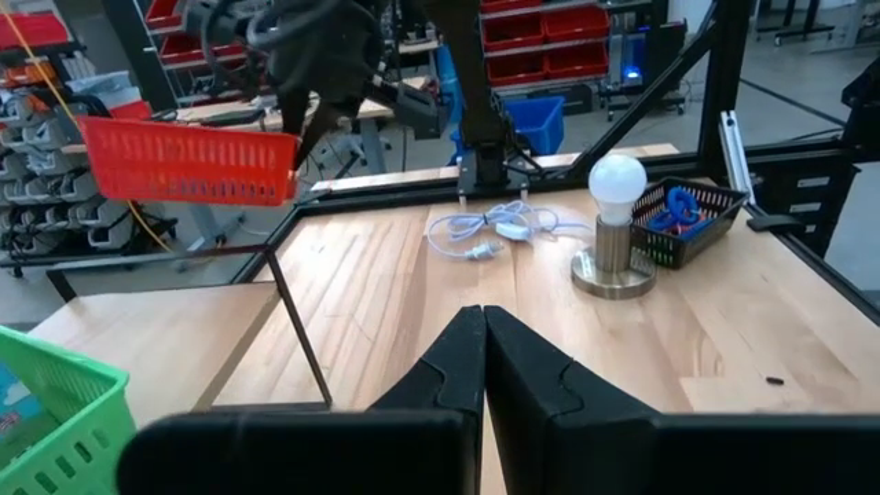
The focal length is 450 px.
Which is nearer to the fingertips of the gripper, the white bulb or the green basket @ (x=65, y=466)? the green basket
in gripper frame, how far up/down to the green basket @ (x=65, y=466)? down 9.7 cm
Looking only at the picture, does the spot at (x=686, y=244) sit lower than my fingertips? no
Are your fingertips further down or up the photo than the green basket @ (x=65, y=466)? up
